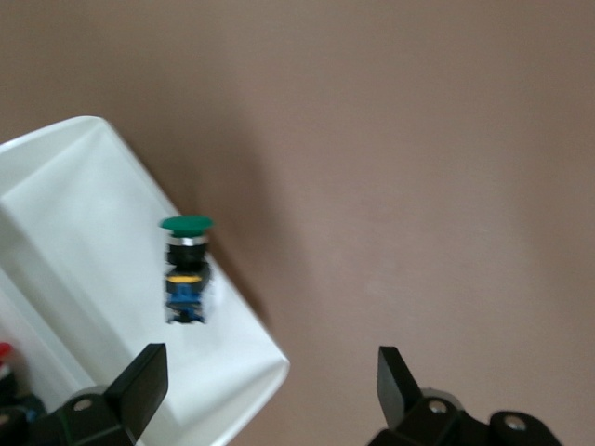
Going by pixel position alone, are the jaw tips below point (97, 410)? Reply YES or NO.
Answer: NO.
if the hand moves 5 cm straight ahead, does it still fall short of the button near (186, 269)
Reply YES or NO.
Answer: YES.
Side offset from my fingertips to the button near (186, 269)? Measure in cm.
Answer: 7 to the left
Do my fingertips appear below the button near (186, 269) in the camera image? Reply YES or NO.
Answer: YES.
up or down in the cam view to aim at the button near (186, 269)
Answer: up
